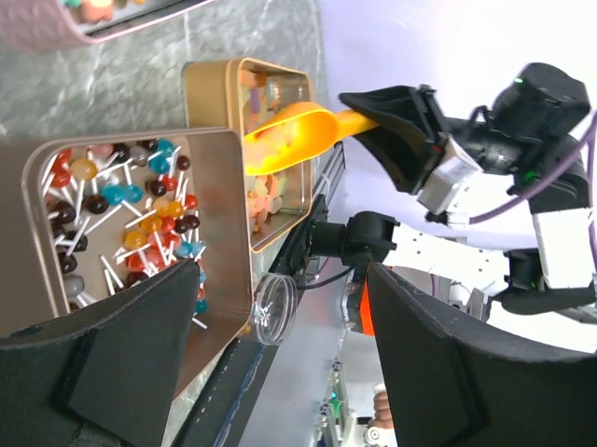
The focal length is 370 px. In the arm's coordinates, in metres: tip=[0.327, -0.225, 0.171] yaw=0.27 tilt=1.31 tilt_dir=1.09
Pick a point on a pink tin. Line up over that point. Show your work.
Pink tin: at (34, 25)
Spot straight below the gripper: (26, 243)
Gap right in the picture ≈ -0.009 m (measured parallel to the ground, though from here the point appears right of the landing spot)
Gap up in the picture ≈ 0.111 m
Picture right, in the arm's axes = (cos(yaw), sin(yaw)) = (cos(0.27), sin(0.27)) = (0.964, 0.267)
Picture up, in the arm's axes = (-sin(yaw), cos(yaw)) = (-0.267, 0.964)
Move = gap right · picture right + gap up · picture up = -0.009 · (0.964, 0.267) + 0.111 · (-0.267, 0.964) = (-0.038, 0.105) m
New position = tip + move = (0.327, -0.225) + (-0.038, 0.105) = (0.289, -0.120) m
Length of the move = √((-0.038)² + 0.105²) = 0.112 m
Lined up to begin with (within 0.02 m)? 0.112 ≥ 0.02, so no
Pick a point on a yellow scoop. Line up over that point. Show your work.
Yellow scoop: at (305, 129)
Spot straight below the gripper: (26, 243)
Gap right in the picture ≈ 0.232 m
Gap up in the picture ≈ 0.095 m
Picture right, in the arm's axes = (cos(yaw), sin(yaw)) = (cos(0.27), sin(0.27)) = (0.964, 0.267)
Picture up, in the arm's axes = (-sin(yaw), cos(yaw)) = (-0.267, 0.964)
Move = gap right · picture right + gap up · picture up = 0.232 · (0.964, 0.267) + 0.095 · (-0.267, 0.964) = (0.198, 0.154) m
New position = tip + move = (0.327, -0.225) + (0.198, 0.154) = (0.525, -0.071) m
Length of the move = √(0.198² + 0.154²) = 0.251 m
Lined up to begin with (within 0.02 m)? 0.251 ≥ 0.02, so no
